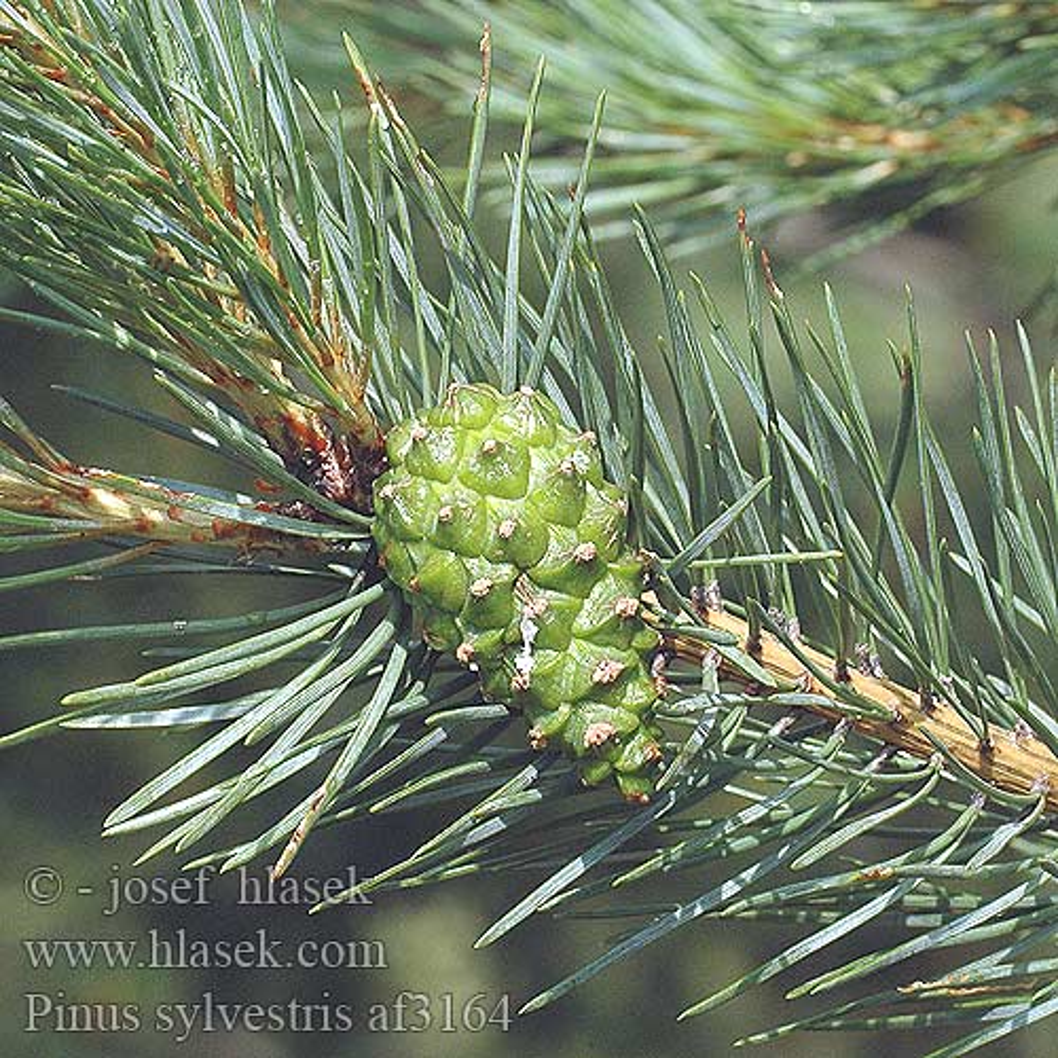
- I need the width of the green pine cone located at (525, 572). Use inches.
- 0.8 inches
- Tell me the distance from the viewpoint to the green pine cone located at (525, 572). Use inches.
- 9.0 inches
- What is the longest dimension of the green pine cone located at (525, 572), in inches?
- 1.6 inches
